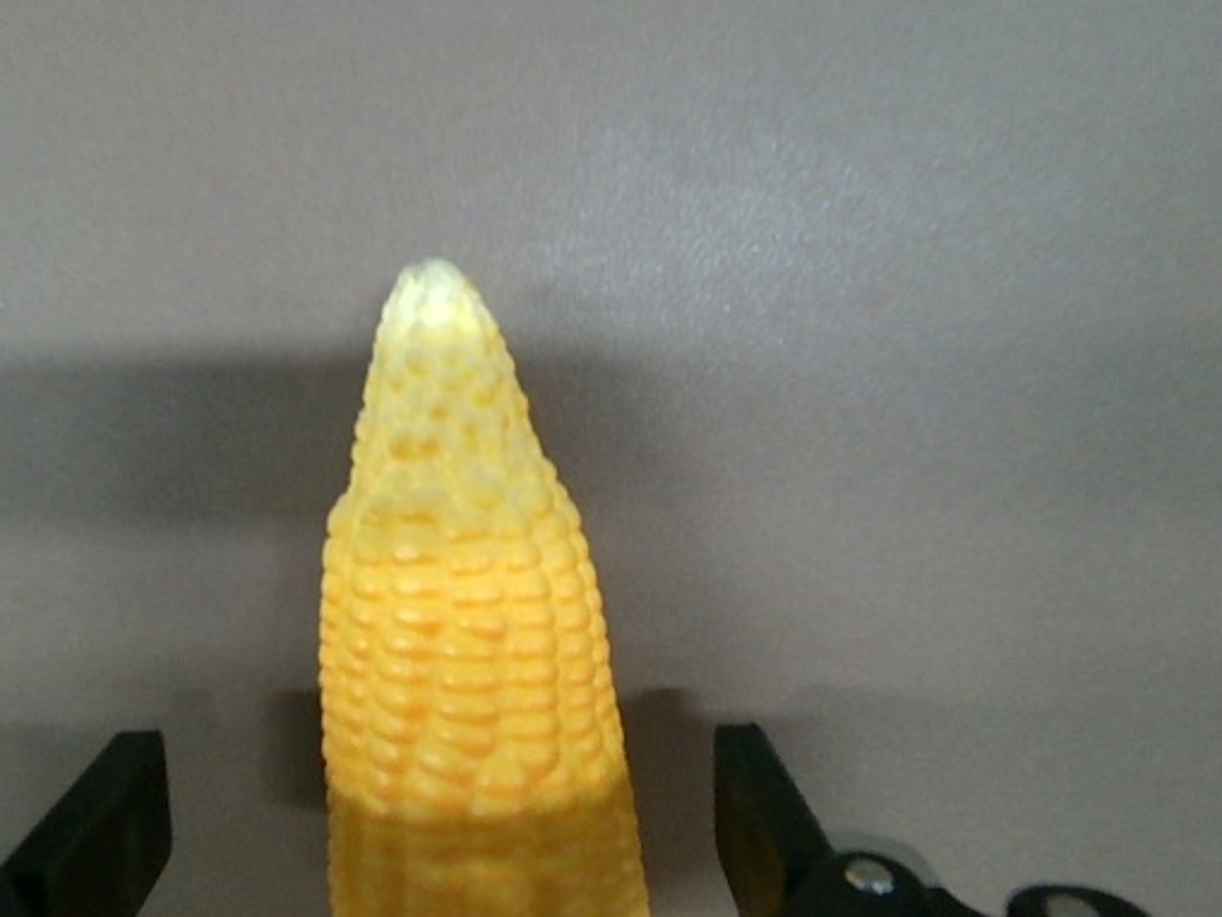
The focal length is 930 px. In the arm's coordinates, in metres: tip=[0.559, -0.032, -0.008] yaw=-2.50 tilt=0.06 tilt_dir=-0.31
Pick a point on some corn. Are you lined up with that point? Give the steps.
Corn: at (469, 661)
Spot straight below the gripper: (444, 742)
Offset right in the picture ≈ 0.007 m
Offset up in the picture ≈ 0.027 m
Picture right, in the arm's axes = (cos(yaw), sin(yaw)) = (cos(-2.50), sin(-2.50)) = (-0.801, -0.598)
Picture up, in the arm's axes = (-sin(yaw), cos(yaw)) = (0.598, -0.801)
Move = offset right · picture right + offset up · picture up = 0.007 · (-0.801, -0.598) + 0.027 · (0.598, -0.801) = (0.011, -0.026) m
Goal = tip + move = (0.559, -0.032) + (0.011, -0.026) = (0.570, -0.058) m
Distance to move = √(0.011² + (-0.026)²) = 0.028 m
Lined up (within 0.02 m)? 0.028 ≥ 0.02, so no
